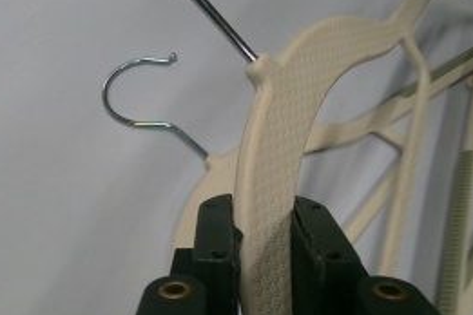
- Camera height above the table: 16 cm
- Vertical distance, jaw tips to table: 6 cm
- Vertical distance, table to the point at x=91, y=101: 0 cm
